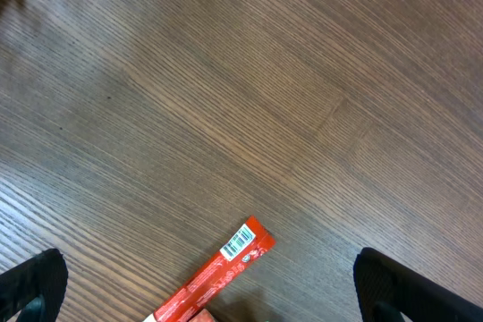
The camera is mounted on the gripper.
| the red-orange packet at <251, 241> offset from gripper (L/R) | 3.5 cm to the right. |
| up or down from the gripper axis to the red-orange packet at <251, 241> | Down. |
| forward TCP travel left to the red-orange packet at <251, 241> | 13.0 cm. |
